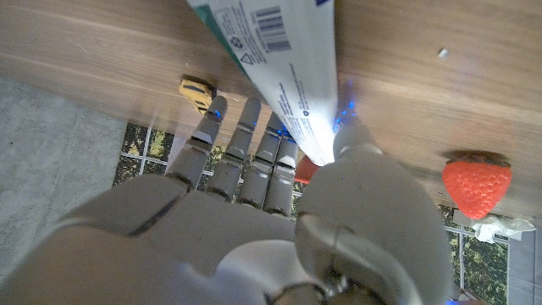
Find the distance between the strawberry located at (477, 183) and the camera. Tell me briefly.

0.155 meters.

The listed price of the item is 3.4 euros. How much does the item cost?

The item costs 3.4 euros.

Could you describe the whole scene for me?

A pale robotic hand is seen up close, with its fingers and thumb by a white and green package that has printed text and a barcode. A red strawberry-shaped object sits to the right and a small yellow and black item lies to the left on a wood-grain surface. Dark, patterned panels with light grid lines and a grey area are visible beyond the edge.

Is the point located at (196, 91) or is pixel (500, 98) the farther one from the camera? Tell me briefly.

the point located at (196, 91)

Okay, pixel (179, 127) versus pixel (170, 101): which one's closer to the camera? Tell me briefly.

Looks like pixel (170, 101).

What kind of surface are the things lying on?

They are on a surface with a brown wood-grain finish.

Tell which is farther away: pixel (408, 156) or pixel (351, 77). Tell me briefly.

It would be pixel (408, 156).

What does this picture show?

A robotic hand with grey fingers reaches toward a white package with a barcode, with a few small objects nearby.

